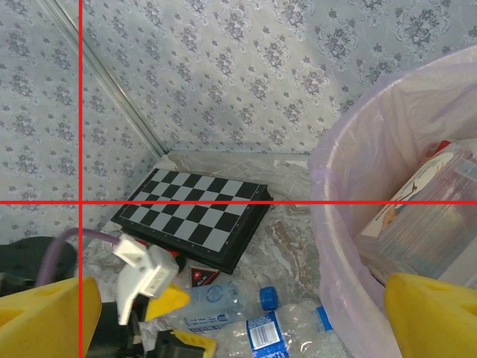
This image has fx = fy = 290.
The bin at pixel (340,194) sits 113 mm from the gripper's fingertips.
